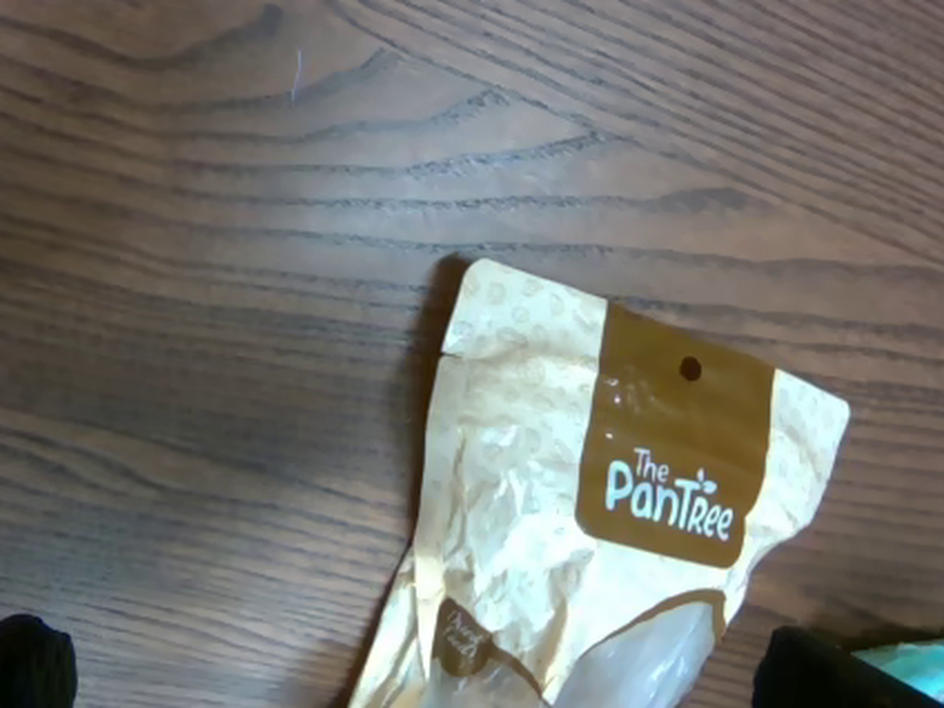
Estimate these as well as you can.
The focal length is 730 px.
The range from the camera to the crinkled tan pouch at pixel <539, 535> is 7.7 inches.
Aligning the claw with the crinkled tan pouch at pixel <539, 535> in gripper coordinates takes 1.4 inches right and 1.8 inches down.
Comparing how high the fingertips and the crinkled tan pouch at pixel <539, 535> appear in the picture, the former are lower.
